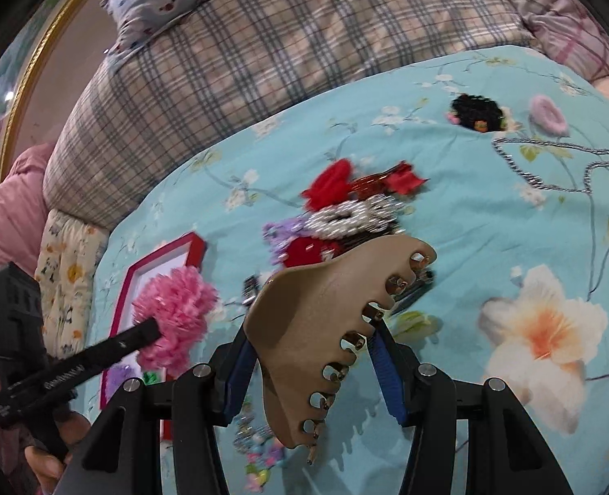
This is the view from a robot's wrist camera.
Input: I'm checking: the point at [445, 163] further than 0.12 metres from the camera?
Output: yes
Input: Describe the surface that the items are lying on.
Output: The items are lying on a light blue sheet with a floral print.
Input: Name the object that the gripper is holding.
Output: A tan claw hair clip
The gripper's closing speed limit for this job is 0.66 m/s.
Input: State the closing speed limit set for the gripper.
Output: 0.66 m/s
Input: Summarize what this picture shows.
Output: A black gripper holds a tan claw hair clip above a bed with a floral blue sheet, where colorful hair accessories, a chain and a red-rimmed white tray are laid out near a plaid pillow.
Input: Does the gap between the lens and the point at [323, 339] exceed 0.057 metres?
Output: yes
